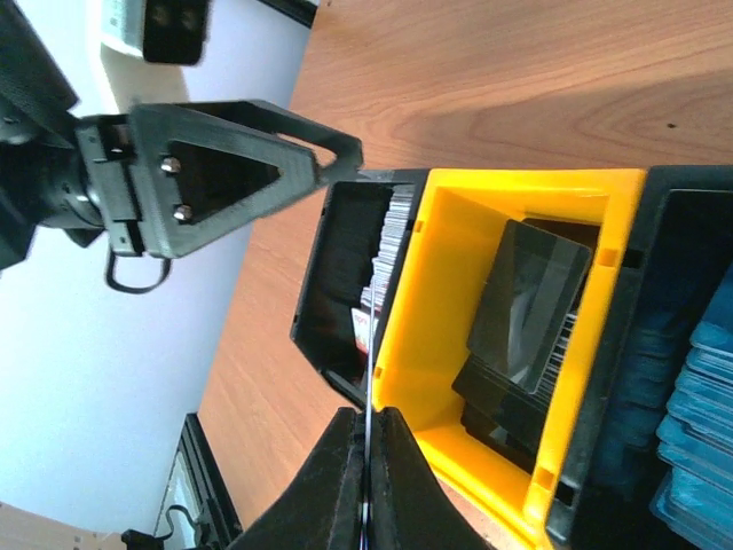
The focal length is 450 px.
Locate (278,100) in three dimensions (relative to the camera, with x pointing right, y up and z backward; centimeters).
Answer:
(-14.7, 29.0, -75.2)

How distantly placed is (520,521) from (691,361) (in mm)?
106

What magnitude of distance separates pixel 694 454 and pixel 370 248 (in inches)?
10.32

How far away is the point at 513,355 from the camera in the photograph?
10.06 inches

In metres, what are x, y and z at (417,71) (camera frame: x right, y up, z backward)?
(0.049, 0.192, -0.426)

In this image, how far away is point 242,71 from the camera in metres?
0.711

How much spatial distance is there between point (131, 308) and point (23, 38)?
0.581m

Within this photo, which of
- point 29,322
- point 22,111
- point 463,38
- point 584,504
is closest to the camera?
point 584,504

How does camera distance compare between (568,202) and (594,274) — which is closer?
(594,274)

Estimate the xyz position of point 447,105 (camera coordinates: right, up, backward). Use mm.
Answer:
(69, 143, -382)

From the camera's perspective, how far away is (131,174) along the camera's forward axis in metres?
0.200

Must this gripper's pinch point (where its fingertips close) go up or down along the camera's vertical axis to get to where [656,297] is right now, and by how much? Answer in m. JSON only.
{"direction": "up", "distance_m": 0.023}

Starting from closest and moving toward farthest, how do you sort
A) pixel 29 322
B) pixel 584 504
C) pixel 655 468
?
pixel 584 504 < pixel 655 468 < pixel 29 322

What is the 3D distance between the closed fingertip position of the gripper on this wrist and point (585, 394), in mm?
106

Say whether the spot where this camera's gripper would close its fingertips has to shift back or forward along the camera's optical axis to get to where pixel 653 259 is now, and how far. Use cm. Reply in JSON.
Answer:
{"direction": "forward", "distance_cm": 6.1}

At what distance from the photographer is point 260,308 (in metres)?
0.624

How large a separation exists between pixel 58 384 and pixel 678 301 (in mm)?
821

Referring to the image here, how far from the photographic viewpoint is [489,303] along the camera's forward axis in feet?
0.890

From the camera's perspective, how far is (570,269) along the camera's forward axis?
9.02 inches

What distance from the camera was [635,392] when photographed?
0.616 ft

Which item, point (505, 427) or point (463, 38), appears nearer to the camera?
point (505, 427)

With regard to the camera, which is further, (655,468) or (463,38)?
(463,38)

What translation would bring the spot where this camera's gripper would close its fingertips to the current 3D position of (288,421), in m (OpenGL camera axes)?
(-0.089, -0.134, -0.409)

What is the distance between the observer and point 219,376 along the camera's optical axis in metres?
0.710

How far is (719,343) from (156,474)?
0.917m

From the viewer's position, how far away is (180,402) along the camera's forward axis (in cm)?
81.1

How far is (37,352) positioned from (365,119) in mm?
604
